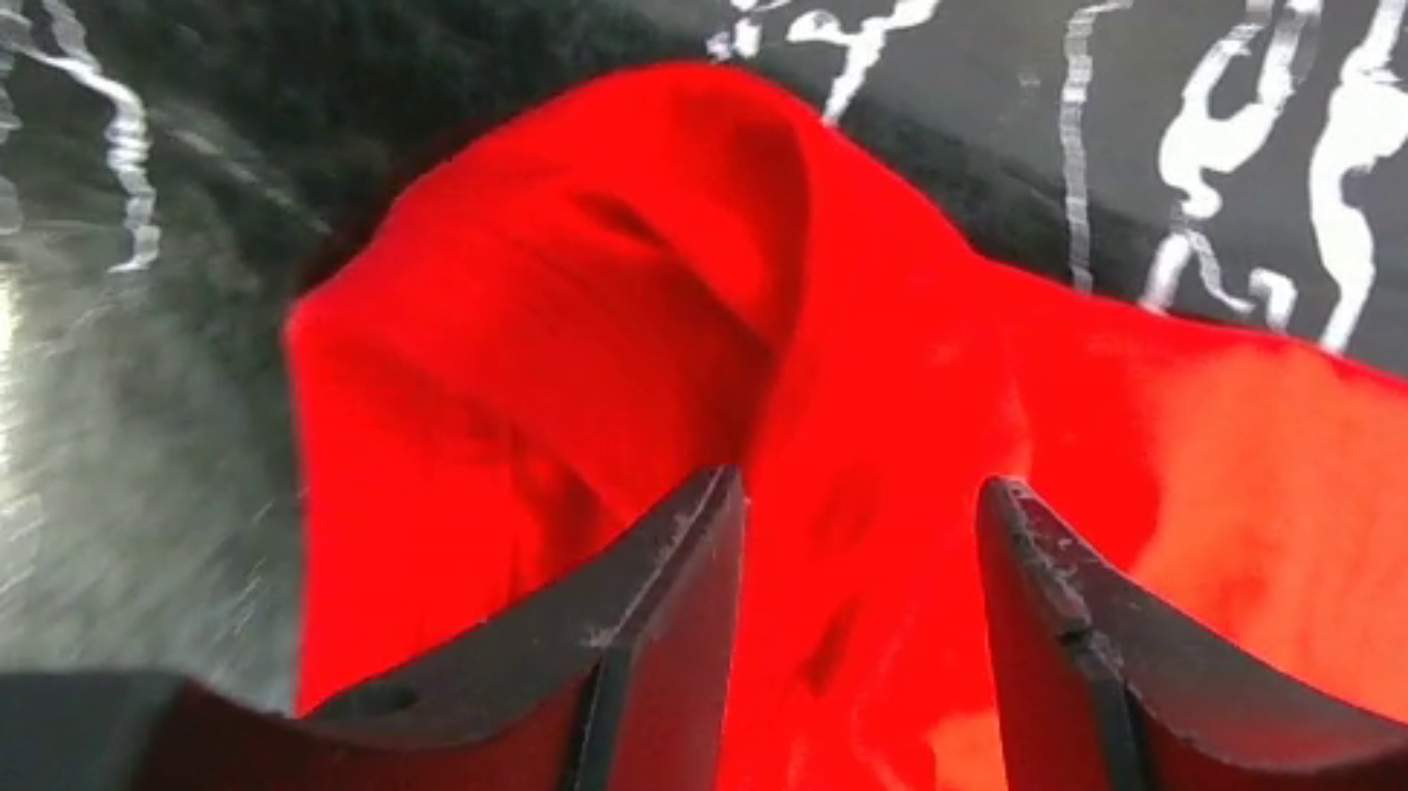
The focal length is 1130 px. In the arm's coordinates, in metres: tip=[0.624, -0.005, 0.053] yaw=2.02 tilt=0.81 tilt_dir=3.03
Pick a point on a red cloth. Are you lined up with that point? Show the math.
Red cloth: pixel (659, 282)
Going straight down, the gripper lands at: (804, 471)
Gap right in the picture ≈ -0.018 m
Gap up in the picture ≈ 0.027 m
Picture right, in the arm's axes = (cos(yaw), sin(yaw)) = (cos(2.02), sin(2.02)) = (-0.434, 0.901)
Picture up, in the arm's axes = (-sin(yaw), cos(yaw)) = (-0.901, -0.434)
Move = gap right · picture right + gap up · picture up = -0.018 · (-0.434, 0.901) + 0.027 · (-0.901, -0.434) = (-0.017, -0.028) m
Target = tip + move = (0.624, -0.005) + (-0.017, -0.028) = (0.607, -0.033) m
Distance to move = √((-0.017)² + (-0.028)²) = 0.033 m
Lined up (within 0.02 m)? 0.033 ≥ 0.02, so no
